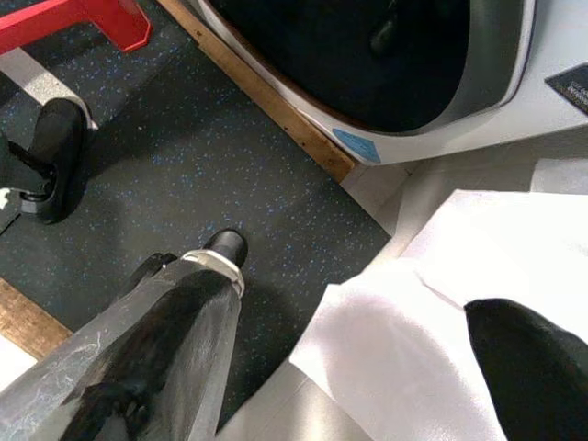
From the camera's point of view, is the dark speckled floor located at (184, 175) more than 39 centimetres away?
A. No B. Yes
B.
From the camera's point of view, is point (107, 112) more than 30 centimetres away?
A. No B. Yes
B.
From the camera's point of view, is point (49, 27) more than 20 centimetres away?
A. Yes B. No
A.
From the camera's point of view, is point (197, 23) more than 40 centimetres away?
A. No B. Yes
B.
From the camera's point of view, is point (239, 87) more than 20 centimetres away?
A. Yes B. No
A.
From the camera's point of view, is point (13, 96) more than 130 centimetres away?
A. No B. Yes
A.
